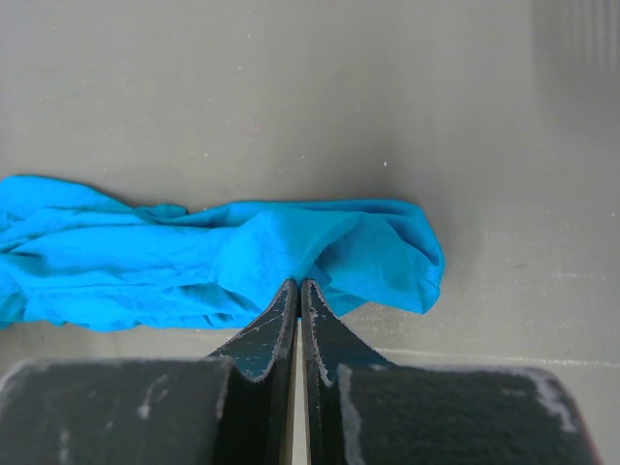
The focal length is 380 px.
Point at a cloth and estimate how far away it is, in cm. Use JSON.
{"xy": [100, 263], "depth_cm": 34.4}
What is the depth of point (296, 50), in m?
0.30
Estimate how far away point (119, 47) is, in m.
0.37
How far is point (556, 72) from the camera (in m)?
0.24
